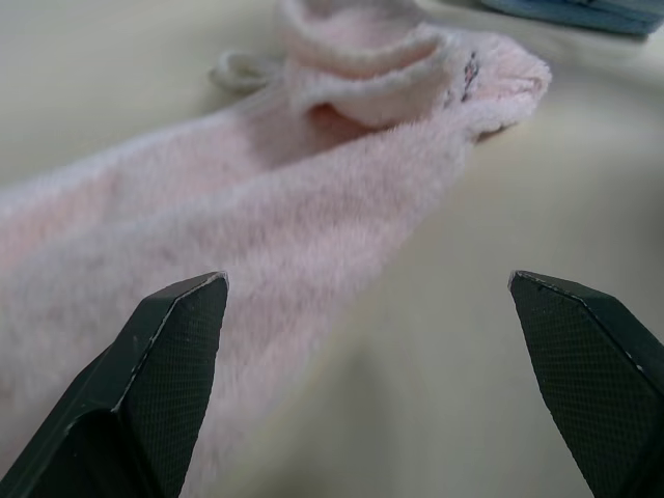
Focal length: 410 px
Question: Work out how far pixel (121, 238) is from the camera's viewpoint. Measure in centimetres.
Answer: 12.2 centimetres

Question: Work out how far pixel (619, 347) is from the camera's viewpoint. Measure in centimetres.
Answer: 6.4 centimetres

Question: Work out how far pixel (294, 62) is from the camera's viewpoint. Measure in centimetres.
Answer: 19.1 centimetres

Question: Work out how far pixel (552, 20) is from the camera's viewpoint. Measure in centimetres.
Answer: 30.7 centimetres

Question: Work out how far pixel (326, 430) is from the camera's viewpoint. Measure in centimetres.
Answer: 11.4 centimetres

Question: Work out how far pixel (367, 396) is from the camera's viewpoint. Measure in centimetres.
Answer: 12.1 centimetres

